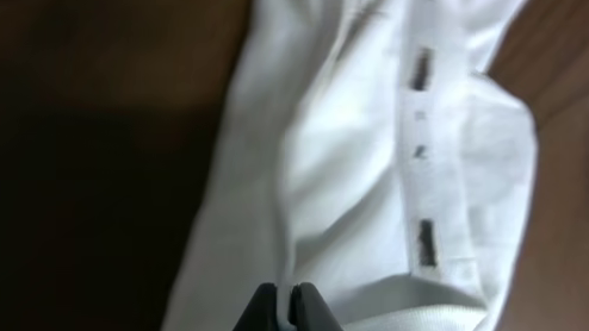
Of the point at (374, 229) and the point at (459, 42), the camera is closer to the point at (374, 229).
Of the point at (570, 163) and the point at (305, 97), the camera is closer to the point at (305, 97).
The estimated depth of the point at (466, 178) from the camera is 14.2 cm.
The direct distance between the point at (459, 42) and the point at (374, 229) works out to 8.1 cm.
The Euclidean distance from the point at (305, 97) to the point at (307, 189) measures 3.2 cm.
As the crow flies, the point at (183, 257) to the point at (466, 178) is 10.5 cm.
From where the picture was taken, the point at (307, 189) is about 12.6 cm away.
